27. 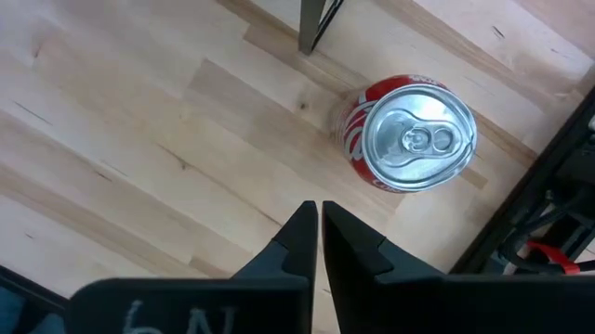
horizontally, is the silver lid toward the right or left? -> right
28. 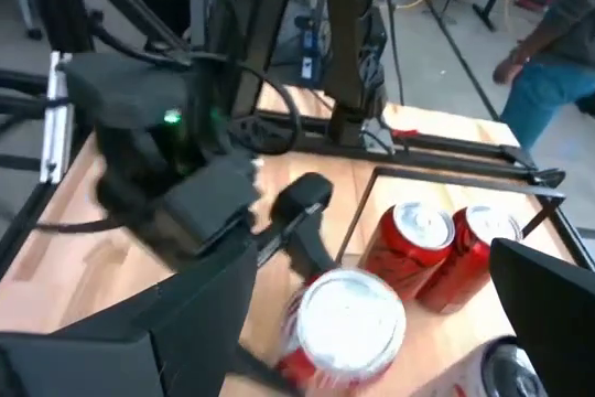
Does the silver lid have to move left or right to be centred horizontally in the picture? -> left
